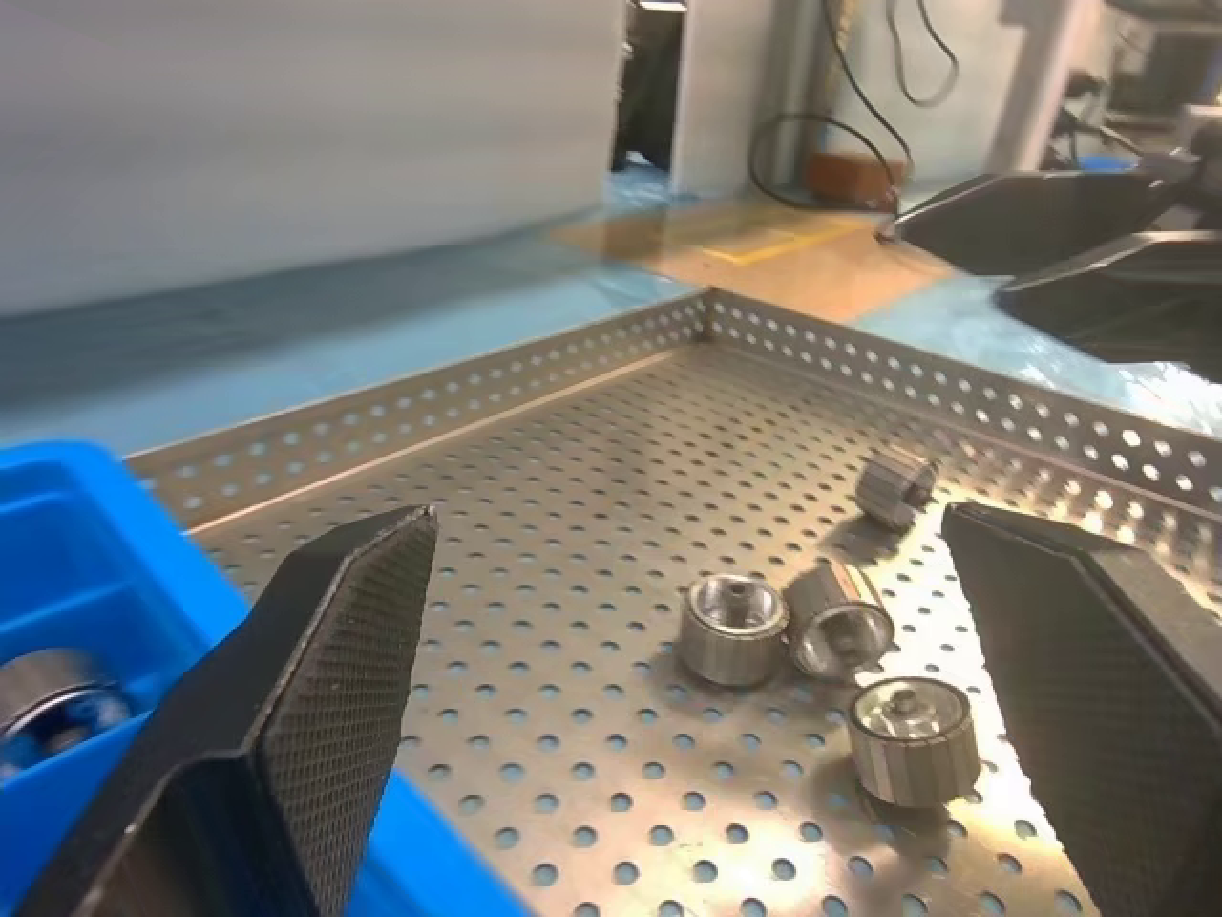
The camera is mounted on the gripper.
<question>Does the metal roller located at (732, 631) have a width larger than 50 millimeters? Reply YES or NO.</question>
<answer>NO</answer>
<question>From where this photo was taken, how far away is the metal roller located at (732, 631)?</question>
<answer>246 millimeters</answer>
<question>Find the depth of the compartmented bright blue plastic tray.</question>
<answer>200 millimeters</answer>
